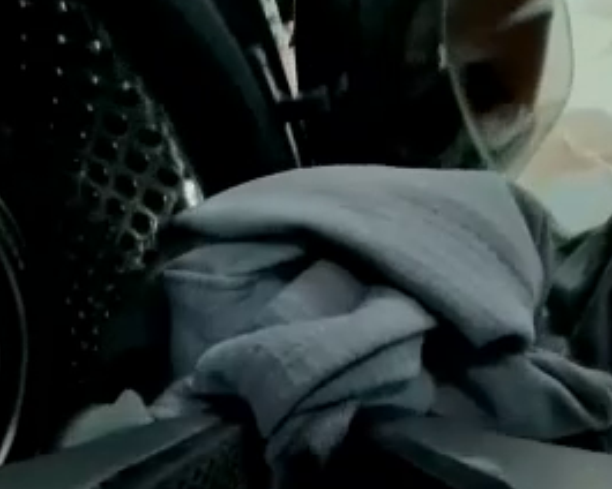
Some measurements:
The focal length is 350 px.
1. How far does the camera sit from the point at (546,31), in mm? No need to be exact.
Around 358 millimeters
2. Looking at this photo, would you say the point at (433,38) is nearer to the camera than the point at (227,49)? Yes or no?
No
3. Work out how far the point at (421,72) is from the camera's viewpoint. Measure in mm. No need to be exact.
Around 225 millimeters
4. Camera-to-point at (465,26) range, in mm? No need to be exact.
Around 231 millimeters
5. I want to know how far the point at (442,3) is from the camera. Measure in mm. No need to be exact.
Around 201 millimeters
6. How far does the point at (453,63) lie from the point of view of this shot, in mm? No need to be exact.
Around 226 millimeters
7. Kindly provide the distance between the point at (465,26) and the point at (546,31). Measure in mm. No need to be exact.
Around 248 millimeters
